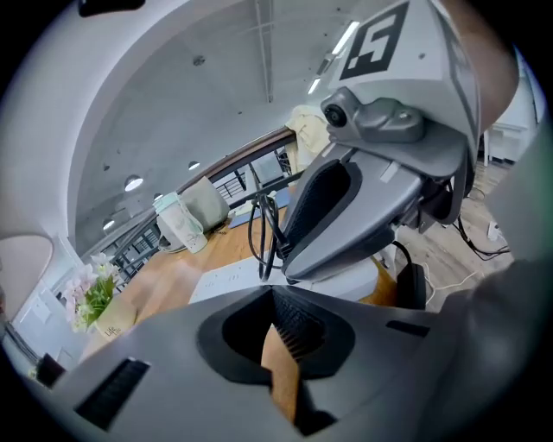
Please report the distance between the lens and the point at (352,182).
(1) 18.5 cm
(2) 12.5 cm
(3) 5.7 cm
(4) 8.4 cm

(4)

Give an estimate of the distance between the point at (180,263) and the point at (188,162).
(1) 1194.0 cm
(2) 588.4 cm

(2)

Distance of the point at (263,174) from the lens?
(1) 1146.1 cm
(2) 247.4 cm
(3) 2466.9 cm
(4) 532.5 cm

(4)

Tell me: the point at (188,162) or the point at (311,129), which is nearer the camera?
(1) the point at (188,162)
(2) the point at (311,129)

(2)

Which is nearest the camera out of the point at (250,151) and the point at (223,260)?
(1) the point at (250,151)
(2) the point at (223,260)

(2)

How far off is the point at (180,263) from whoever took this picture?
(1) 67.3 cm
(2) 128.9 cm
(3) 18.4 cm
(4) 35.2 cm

(4)

